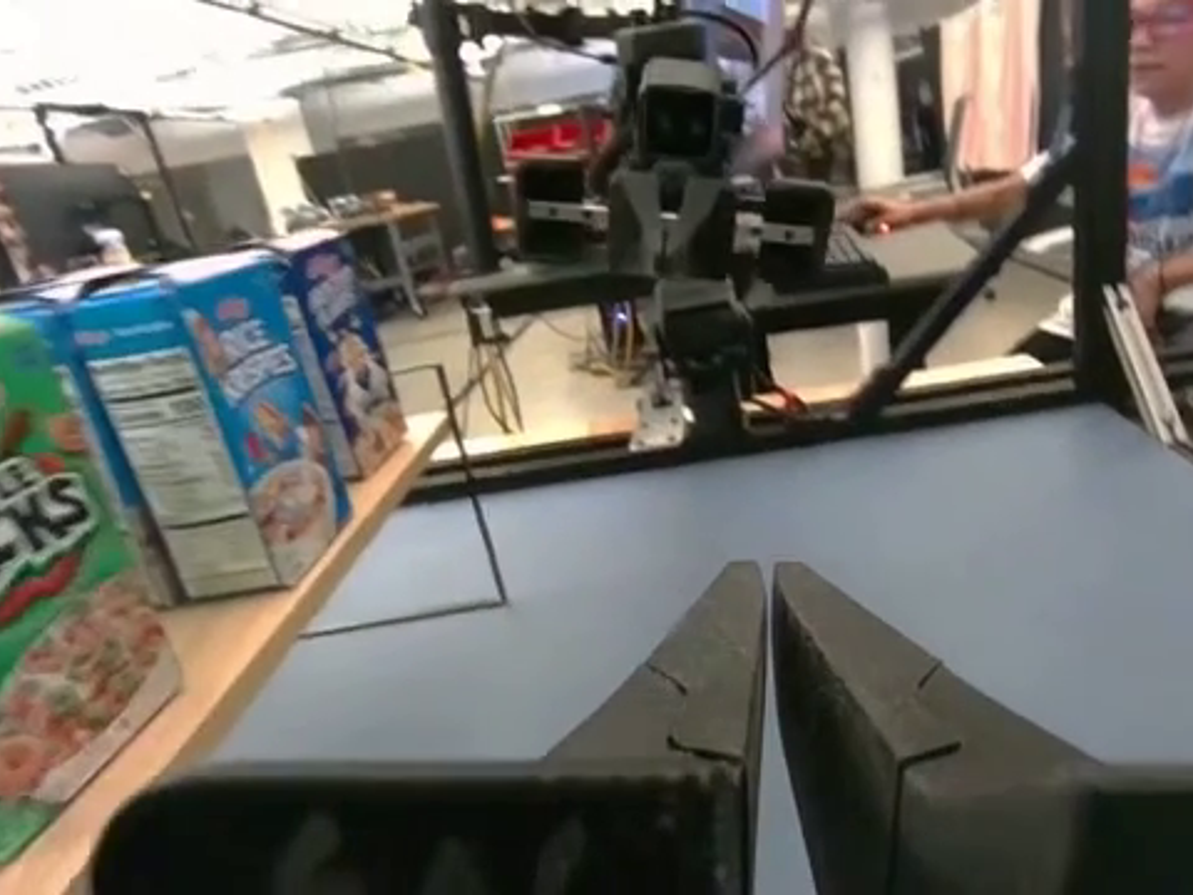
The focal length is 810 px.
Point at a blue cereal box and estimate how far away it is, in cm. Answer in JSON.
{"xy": [180, 331], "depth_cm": 27.6}
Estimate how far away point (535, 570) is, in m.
0.617
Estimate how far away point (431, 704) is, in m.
0.478
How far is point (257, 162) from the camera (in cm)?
464.6
